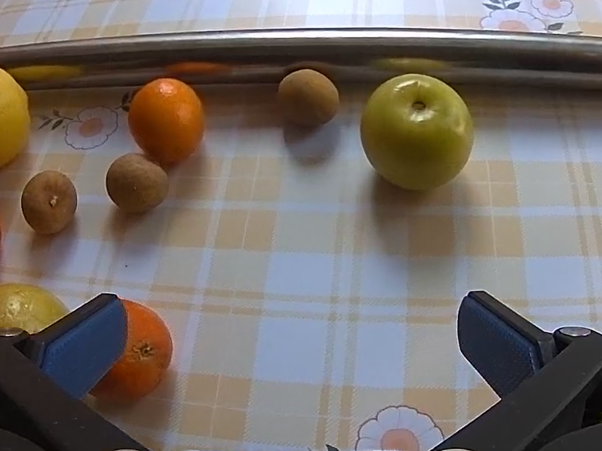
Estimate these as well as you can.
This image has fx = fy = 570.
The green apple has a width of 46 mm.
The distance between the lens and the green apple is 216 mm.
